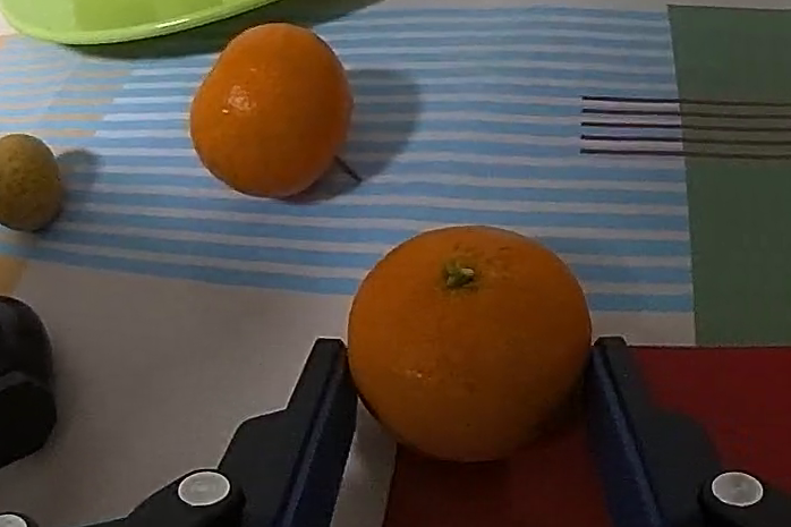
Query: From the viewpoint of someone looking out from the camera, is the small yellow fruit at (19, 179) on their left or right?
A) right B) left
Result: B
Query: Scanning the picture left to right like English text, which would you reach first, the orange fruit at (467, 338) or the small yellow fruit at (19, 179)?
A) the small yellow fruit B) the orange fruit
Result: A
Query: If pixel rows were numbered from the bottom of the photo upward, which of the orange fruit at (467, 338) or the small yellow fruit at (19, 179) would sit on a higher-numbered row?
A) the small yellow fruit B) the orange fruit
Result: A
